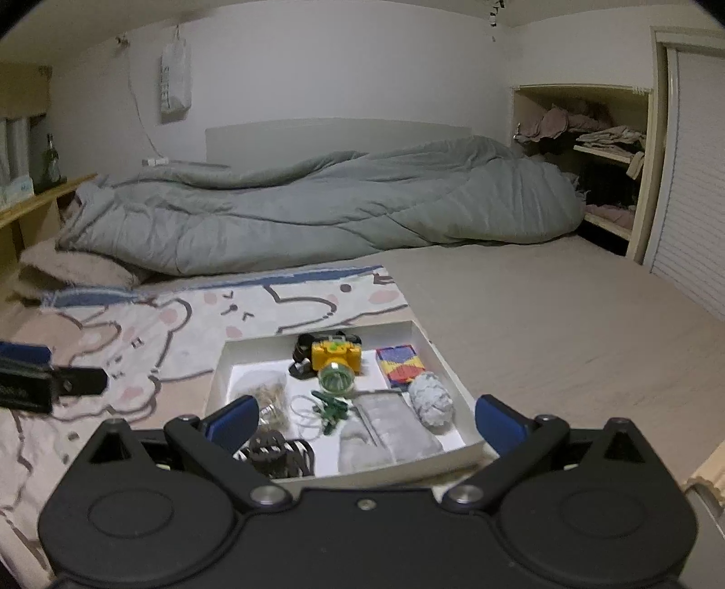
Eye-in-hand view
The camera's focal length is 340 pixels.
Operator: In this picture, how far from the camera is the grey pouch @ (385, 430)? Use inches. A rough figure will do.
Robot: About 15 inches.
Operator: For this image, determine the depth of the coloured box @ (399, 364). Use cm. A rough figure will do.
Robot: About 50 centimeters.
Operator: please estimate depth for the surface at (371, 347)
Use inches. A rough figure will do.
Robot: About 22 inches.
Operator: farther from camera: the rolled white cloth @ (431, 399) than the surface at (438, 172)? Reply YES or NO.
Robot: NO.
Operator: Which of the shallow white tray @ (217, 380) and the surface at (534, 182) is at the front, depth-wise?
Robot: The shallow white tray @ (217, 380).
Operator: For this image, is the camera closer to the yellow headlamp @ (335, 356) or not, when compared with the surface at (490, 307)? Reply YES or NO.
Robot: YES.
